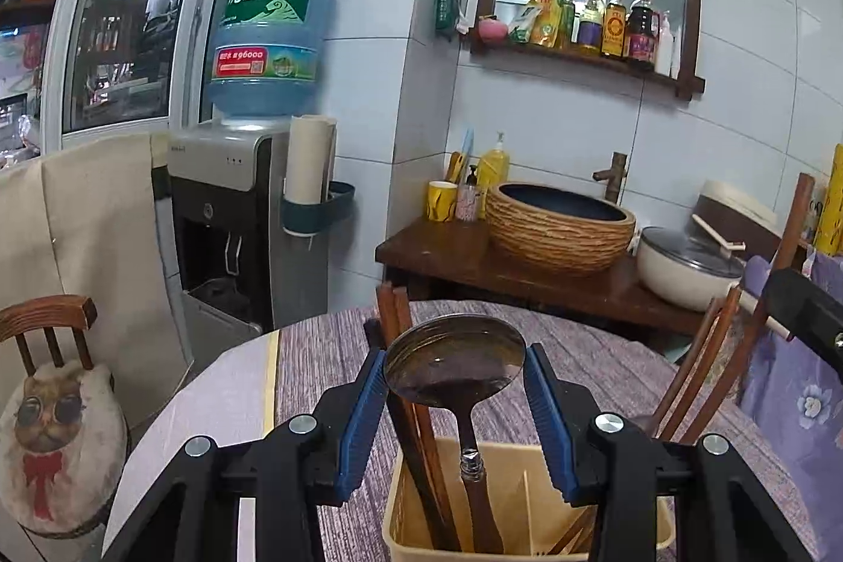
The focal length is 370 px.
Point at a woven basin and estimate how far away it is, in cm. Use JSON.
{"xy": [553, 228], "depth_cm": 74.4}
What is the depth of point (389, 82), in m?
0.759
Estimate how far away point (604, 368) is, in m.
0.503
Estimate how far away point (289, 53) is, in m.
0.612
